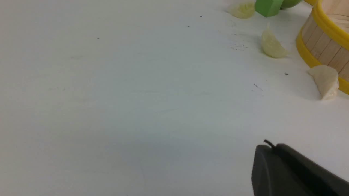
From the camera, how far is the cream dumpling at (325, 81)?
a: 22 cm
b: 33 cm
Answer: b
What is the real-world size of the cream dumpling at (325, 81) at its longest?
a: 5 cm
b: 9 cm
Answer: a
